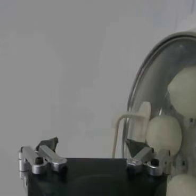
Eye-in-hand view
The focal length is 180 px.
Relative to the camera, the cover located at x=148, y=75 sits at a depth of 32.4 cm.
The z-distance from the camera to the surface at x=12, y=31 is 47.2 cm.
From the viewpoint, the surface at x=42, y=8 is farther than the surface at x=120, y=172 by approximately 32.7 cm.
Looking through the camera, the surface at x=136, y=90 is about 35.1 cm away.
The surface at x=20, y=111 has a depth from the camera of 50.3 cm.
